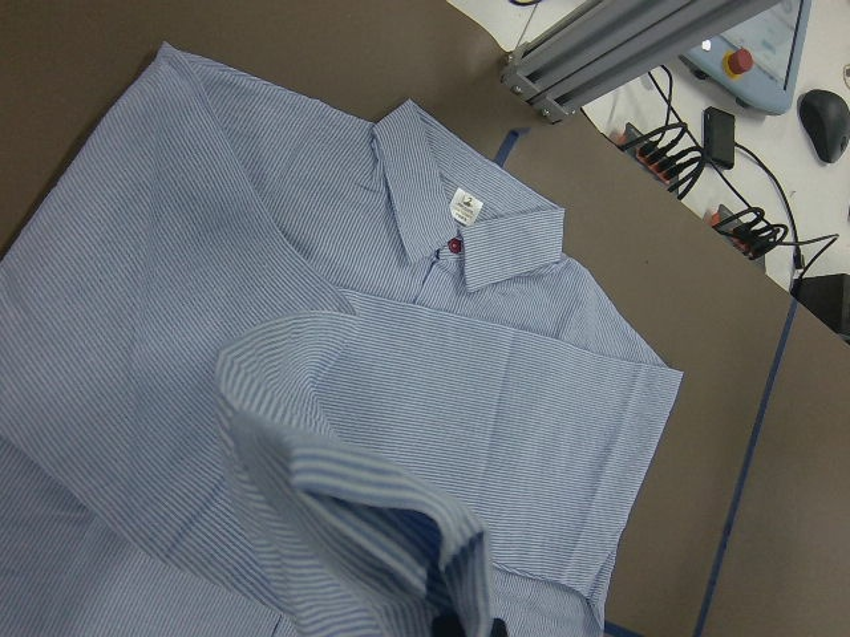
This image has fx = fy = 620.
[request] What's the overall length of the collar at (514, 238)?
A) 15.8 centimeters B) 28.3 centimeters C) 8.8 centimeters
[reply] A
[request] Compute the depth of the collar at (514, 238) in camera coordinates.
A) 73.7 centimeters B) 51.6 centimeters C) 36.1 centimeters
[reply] B
